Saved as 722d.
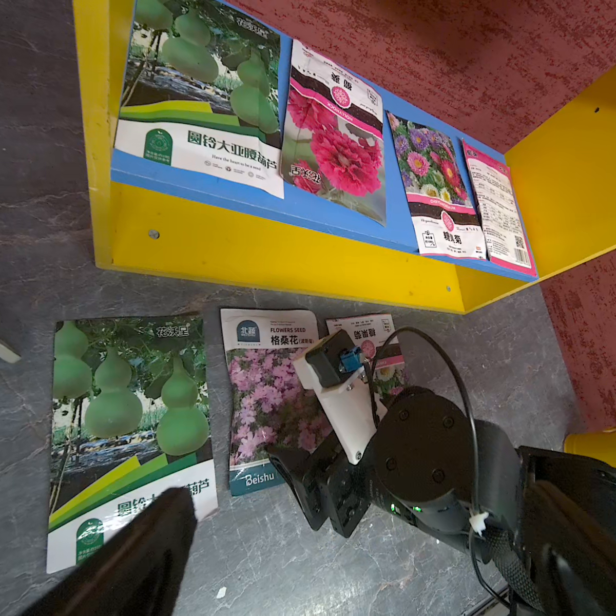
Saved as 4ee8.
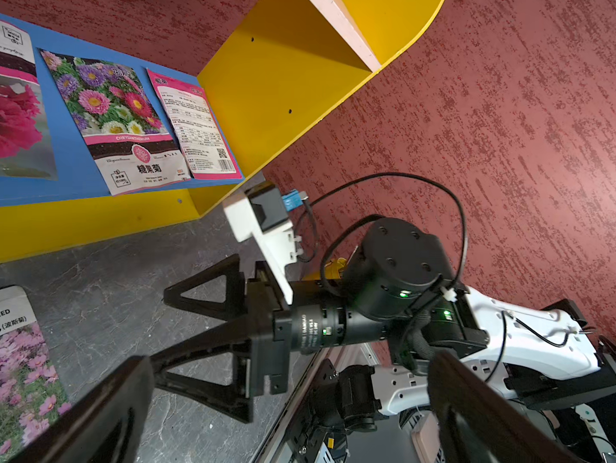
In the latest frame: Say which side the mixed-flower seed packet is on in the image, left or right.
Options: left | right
left
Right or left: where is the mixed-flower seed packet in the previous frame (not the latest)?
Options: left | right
right
